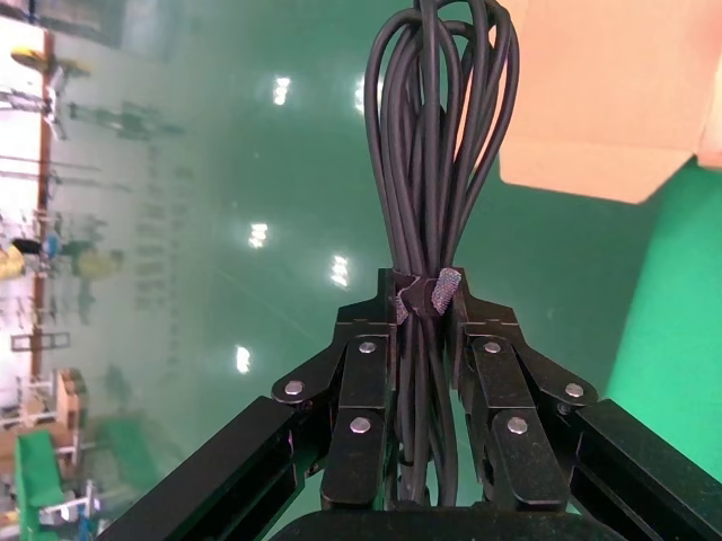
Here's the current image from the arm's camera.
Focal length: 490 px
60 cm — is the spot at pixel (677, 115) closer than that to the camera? Yes
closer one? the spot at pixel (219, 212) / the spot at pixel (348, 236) The spot at pixel (348, 236)
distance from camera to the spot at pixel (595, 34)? 42.0 cm
